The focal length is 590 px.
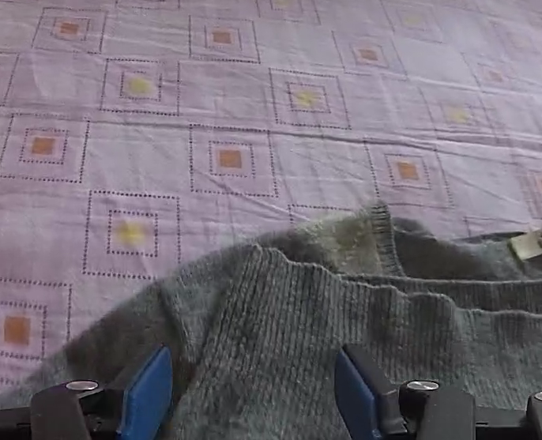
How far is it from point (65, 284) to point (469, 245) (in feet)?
0.521

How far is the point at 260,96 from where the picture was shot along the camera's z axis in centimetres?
27.2

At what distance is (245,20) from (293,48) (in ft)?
0.108

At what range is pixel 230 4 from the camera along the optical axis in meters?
0.315

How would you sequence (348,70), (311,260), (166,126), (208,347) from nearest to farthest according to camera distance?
(208,347), (311,260), (166,126), (348,70)

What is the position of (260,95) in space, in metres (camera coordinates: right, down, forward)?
(-0.005, -0.058, 0.273)

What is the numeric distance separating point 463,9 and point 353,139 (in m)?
0.171

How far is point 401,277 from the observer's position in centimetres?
21.6

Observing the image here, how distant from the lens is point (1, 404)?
16.1 cm

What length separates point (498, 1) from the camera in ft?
1.271

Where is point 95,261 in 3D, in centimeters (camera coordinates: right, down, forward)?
(-6.2, 1.5, 20.4)

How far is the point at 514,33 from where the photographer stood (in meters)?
0.363

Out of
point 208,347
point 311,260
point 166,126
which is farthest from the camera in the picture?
point 166,126

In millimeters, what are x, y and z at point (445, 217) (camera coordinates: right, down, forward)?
(76, -1, 249)

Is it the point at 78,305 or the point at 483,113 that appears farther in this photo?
the point at 483,113

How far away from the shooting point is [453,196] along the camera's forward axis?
0.258 m

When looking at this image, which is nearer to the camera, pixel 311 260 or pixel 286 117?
pixel 311 260

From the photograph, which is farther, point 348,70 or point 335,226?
point 348,70

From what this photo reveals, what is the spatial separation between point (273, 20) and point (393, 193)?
12.8 centimetres

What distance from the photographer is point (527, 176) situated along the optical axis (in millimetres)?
276

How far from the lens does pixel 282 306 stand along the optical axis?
0.622 feet

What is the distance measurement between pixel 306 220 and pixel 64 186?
0.096m

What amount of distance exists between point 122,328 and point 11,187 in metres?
0.078
